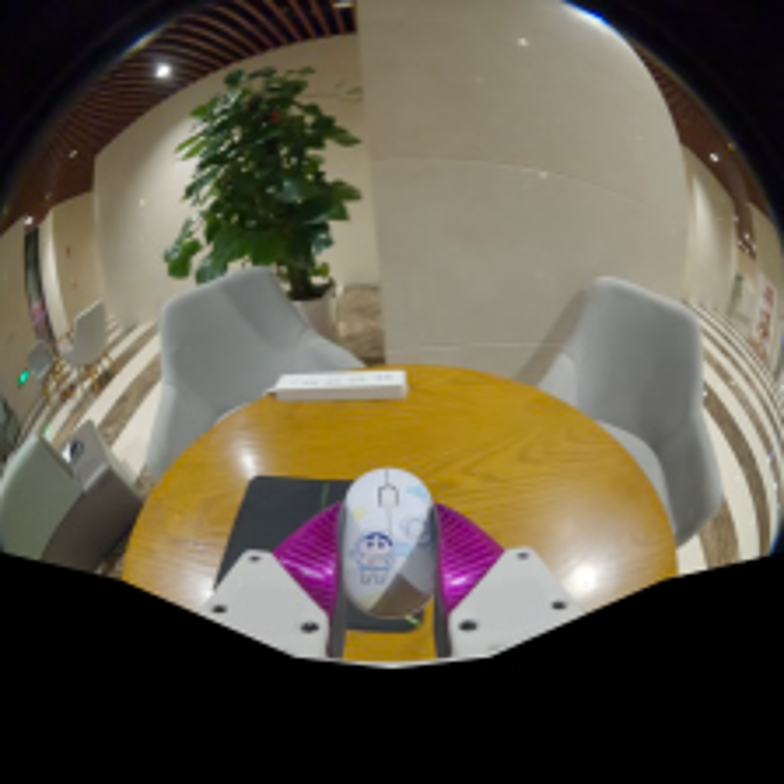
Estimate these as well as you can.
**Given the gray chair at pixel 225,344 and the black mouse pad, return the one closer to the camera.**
The black mouse pad.

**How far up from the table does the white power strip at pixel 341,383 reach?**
28 mm.

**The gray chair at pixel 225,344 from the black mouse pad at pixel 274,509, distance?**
825 mm.

